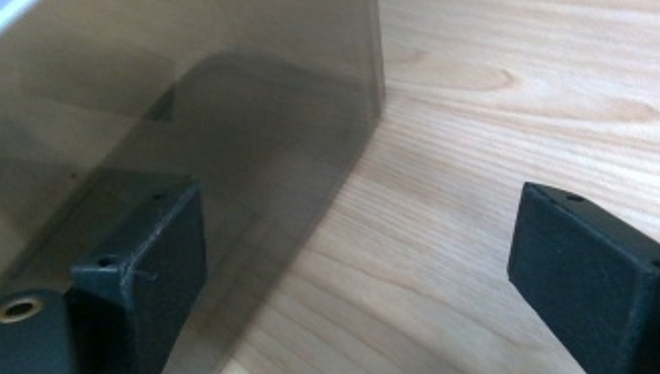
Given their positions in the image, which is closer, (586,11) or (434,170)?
(434,170)

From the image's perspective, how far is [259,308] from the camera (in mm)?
154

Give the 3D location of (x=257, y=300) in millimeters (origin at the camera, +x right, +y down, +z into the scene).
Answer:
(-26, 40, 155)

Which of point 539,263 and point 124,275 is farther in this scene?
point 539,263

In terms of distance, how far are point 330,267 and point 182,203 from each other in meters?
0.08

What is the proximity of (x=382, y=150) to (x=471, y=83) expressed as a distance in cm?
4.8

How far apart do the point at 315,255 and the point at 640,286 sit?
0.11 metres

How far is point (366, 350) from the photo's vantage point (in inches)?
5.37

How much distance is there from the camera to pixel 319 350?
0.459 ft

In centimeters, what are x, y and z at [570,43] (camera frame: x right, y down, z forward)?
(9.8, -5.9, 18.3)

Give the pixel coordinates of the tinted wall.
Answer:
[138, 77]

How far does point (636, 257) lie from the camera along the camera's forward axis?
6.9 centimetres

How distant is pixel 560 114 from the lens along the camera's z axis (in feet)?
0.54

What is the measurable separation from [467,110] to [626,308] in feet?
0.39

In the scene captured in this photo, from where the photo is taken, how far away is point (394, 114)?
18.6 cm

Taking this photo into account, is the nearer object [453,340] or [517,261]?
[517,261]

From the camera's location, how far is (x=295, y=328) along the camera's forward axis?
0.15 m

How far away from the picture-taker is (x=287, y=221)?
16.9 centimetres
